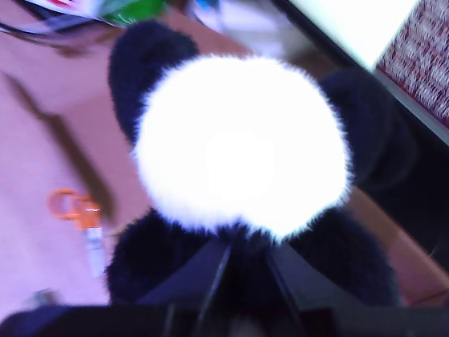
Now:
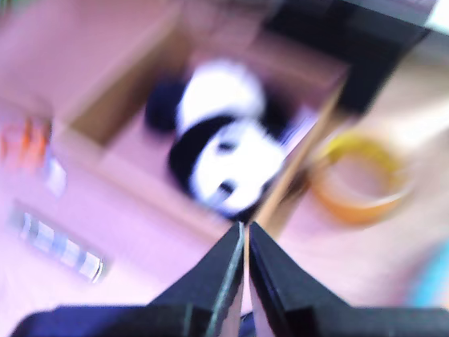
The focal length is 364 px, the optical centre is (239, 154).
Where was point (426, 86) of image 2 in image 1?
out of view
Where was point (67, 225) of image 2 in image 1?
hidden
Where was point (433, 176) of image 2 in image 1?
out of view
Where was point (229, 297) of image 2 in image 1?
on the gripper
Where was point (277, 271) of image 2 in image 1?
on the gripper
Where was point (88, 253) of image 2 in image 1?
out of view
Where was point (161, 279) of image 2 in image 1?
out of view
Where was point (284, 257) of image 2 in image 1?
on the gripper
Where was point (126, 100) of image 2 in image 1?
hidden
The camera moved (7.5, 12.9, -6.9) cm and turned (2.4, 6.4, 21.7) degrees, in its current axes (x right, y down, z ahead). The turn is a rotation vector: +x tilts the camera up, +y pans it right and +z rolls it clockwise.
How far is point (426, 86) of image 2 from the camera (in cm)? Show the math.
Same point in image 1: out of view, so can't triangulate
Estimated depth ≈ 47.9 cm
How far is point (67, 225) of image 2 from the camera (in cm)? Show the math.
Same point in image 1: hidden, so can't triangulate
Estimated depth ≈ 36.3 cm
